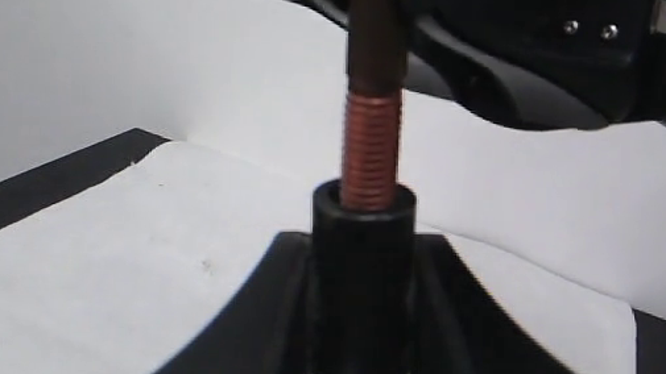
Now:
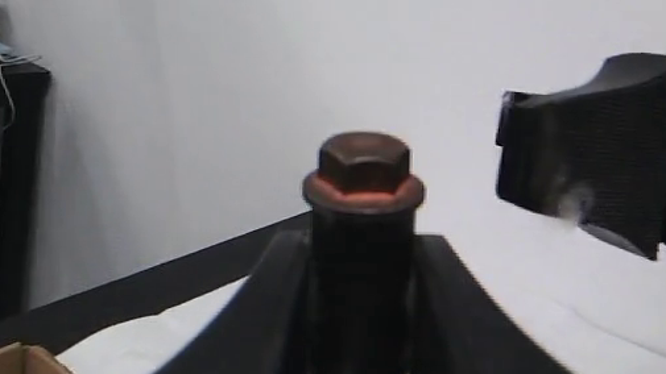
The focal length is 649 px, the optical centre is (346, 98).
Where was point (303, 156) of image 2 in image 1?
[100, 79]
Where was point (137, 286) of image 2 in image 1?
out of view
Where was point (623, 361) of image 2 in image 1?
hidden
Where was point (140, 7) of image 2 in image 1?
out of view
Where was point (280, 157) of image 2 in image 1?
[73, 83]
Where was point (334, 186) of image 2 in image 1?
moved
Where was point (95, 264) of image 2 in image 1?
out of view
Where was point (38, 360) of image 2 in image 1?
out of view
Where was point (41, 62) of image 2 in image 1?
out of view
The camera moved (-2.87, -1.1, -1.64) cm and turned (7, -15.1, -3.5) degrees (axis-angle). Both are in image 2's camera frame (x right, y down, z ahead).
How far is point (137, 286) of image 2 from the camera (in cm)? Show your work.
Match in image 1: out of view, so can't triangulate
Depth by eye ≈ 66.2 cm
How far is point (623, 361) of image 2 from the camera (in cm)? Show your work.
Match in image 1: hidden, so can't triangulate
Depth by eye ≈ 66.7 cm
